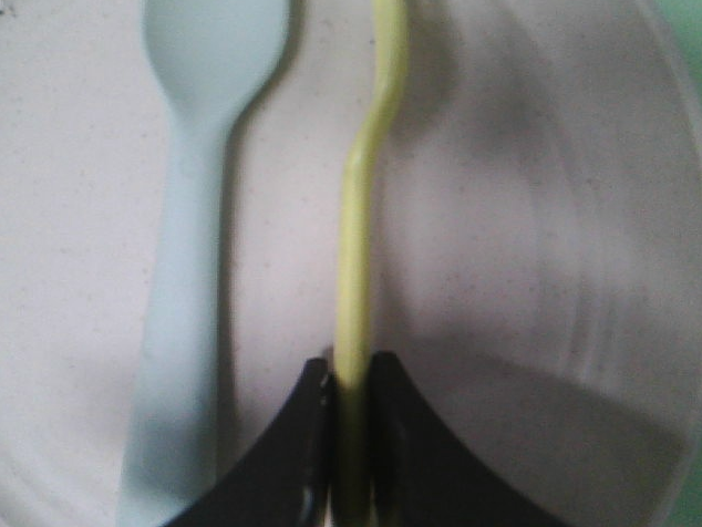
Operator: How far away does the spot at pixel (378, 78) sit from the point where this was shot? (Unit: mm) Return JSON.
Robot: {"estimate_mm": 114}
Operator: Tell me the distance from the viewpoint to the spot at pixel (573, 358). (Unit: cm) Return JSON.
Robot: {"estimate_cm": 12.0}
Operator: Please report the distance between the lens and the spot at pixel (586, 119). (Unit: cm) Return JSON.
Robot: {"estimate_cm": 11.9}
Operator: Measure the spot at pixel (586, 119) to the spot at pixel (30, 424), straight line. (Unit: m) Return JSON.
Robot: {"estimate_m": 0.141}
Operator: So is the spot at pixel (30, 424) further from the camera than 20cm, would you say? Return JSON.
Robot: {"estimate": false}
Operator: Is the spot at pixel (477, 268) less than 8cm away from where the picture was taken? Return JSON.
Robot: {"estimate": false}
